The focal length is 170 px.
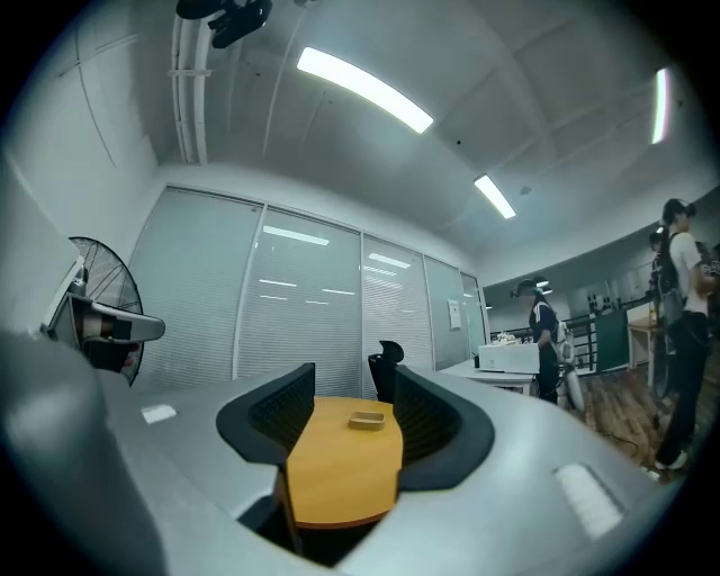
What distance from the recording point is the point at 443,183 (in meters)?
2.354

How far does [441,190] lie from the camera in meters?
2.490

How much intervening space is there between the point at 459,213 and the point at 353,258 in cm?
258.6

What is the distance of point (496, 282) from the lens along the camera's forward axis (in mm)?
2922

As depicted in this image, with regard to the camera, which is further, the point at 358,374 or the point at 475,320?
the point at 475,320

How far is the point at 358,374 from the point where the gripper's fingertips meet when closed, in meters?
1.549

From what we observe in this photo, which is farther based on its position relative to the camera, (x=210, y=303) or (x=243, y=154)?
(x=243, y=154)

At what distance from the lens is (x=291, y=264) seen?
1428 millimetres

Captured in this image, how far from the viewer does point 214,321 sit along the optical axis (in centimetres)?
102.2

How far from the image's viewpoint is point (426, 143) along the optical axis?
1776 millimetres

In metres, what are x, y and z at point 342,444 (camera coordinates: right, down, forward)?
(-0.062, 0.601, 0.505)

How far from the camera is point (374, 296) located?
1.755m

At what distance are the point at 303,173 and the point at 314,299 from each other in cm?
147.2

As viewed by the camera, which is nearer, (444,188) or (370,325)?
(370,325)

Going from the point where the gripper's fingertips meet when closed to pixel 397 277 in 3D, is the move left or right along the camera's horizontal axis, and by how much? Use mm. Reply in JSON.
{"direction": "right", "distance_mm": 470}

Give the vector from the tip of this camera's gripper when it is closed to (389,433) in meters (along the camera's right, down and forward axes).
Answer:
(0.137, 0.569, 0.473)

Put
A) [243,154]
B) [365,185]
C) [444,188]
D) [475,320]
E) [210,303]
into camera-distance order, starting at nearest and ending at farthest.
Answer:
[210,303] < [243,154] < [365,185] < [444,188] < [475,320]

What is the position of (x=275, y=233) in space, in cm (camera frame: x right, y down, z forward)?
(-76.0, -47.8, 142.1)

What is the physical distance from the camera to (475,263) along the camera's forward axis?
3.360 metres

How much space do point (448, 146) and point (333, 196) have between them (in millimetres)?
1719

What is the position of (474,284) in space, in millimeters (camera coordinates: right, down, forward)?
(2413, -43, 3179)

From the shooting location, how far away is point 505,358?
115.7 cm

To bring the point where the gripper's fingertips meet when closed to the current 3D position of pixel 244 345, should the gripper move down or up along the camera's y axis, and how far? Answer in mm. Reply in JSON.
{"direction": "down", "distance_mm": 391}

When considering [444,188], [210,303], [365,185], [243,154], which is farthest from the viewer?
[444,188]

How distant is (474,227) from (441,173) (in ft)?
5.536

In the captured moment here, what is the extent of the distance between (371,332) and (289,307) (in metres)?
0.804

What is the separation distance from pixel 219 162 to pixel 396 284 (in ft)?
7.837
